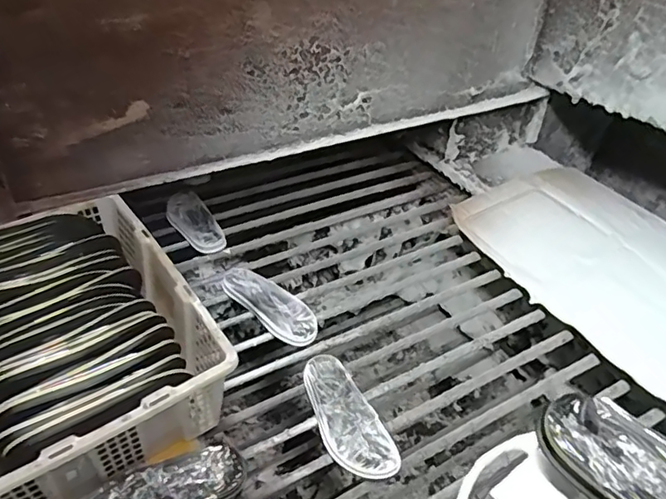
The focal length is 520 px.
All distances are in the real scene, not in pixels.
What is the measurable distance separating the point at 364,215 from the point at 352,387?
1.869 ft

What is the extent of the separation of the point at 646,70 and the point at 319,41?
733 millimetres

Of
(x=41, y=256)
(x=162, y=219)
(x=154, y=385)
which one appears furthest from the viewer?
(x=162, y=219)

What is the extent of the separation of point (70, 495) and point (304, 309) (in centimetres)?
50.4

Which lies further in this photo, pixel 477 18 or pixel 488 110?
pixel 488 110

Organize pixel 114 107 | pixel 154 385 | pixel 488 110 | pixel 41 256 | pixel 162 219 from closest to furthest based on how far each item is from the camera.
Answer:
pixel 154 385, pixel 41 256, pixel 114 107, pixel 162 219, pixel 488 110

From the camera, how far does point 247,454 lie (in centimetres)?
80.4

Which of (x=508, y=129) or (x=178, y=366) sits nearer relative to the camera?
(x=178, y=366)

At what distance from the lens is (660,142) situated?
1.633 meters

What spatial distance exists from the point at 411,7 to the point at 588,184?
0.639 m

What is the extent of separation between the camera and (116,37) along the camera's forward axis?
82.5cm

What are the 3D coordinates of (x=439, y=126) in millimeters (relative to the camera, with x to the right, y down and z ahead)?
(288, -337, 1446)

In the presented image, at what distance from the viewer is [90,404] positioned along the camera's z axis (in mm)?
602

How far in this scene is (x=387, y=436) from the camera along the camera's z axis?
0.826m

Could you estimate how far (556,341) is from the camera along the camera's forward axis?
1.061 metres

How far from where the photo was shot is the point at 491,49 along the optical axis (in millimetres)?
1304

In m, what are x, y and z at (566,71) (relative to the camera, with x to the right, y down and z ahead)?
(0.584, -0.448, 1.353)

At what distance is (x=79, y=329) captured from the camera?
2.252 ft

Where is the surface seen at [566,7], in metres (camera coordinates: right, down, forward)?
(0.553, -0.577, 1.279)

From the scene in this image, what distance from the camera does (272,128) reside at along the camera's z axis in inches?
42.63

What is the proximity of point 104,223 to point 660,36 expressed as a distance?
1.196 m

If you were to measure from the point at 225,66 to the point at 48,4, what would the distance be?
12.09 inches

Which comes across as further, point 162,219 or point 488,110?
point 488,110
